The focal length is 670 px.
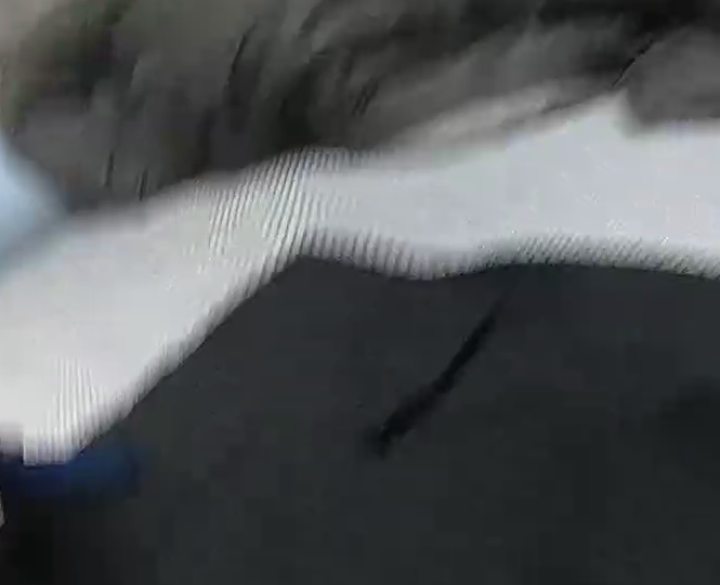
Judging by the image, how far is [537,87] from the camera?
0.71 meters

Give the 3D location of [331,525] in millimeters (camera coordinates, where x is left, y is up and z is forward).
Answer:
(10, -72, 199)

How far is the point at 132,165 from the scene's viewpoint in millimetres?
803

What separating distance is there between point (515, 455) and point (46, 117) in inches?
34.63

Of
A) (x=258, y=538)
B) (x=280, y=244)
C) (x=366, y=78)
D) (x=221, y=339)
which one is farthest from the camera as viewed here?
(x=366, y=78)

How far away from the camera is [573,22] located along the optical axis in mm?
738

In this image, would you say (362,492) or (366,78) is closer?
(362,492)

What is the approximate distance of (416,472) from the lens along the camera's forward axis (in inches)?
8.30

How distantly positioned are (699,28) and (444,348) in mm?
605

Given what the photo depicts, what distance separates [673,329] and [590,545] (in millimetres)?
116

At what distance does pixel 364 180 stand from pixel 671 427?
47.6cm

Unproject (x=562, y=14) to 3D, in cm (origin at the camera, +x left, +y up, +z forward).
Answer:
(-22.2, 34.6, 73.2)

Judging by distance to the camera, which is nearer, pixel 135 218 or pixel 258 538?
pixel 258 538

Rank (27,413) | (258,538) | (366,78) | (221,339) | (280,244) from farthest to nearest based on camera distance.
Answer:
(366,78) > (280,244) > (27,413) > (221,339) > (258,538)

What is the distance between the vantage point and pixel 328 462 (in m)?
0.22

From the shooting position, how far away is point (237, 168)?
0.77 metres

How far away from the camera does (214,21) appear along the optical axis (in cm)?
71.8

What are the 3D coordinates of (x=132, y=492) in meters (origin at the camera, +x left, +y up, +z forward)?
(0.089, -0.071, 0.238)

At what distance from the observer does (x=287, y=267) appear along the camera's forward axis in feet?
1.20

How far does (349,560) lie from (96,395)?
285 mm

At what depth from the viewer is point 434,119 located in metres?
0.70

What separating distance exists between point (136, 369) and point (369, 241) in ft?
0.64

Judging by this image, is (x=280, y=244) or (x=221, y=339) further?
(x=280, y=244)
